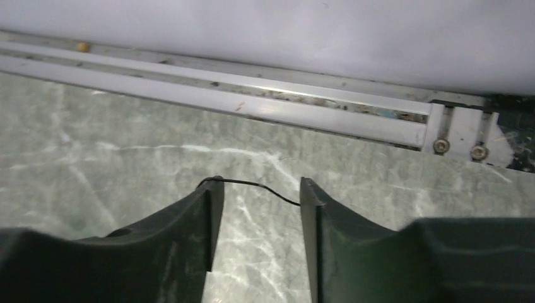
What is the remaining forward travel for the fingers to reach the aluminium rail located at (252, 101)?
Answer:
About 12.6 cm.
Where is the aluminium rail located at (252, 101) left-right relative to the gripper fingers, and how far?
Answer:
Left: 1.4 cm.
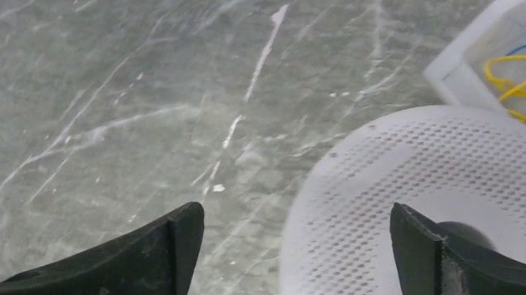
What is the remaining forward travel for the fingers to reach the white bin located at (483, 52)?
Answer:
About 15.1 cm.
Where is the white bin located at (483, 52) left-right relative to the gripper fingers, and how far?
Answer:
Right: 13.2 cm.
